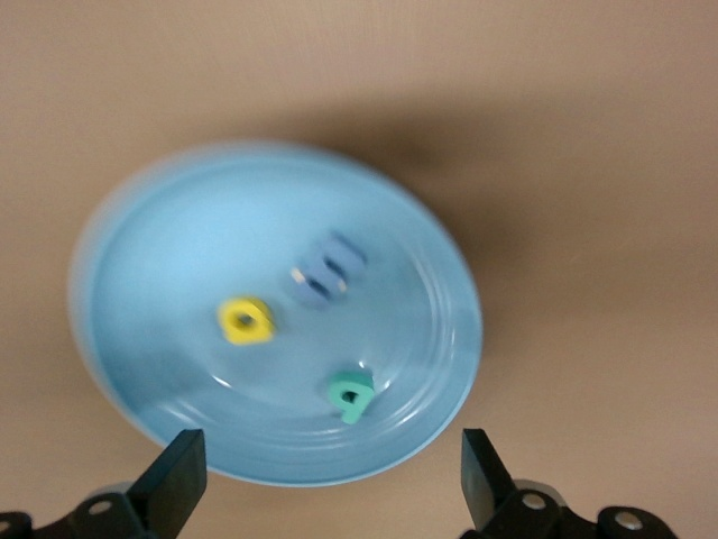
Work out how far the round blue plate seen at 168,258 is from the camera's viewpoint.

0.218 m

What's the z-distance of the point at 515,374 from the camera?

0.254 m

Which of these two is further from the camera: the point at 334,271, the point at 518,440?

the point at 518,440

Check: the point at 574,267 nearer than 0.44 m to camera? Return a boolean.

true

Less than 0.1 m between the lens and the point at 327,305? Return a boolean.

false

what is distance between the point at 327,305 and the round blue plate seen at 168,258

0.083 m

Along the viewing direction, how far away is the point at 369,203?

0.200 m

Need depth of the point at 114,347 from the camera.

0.226 m

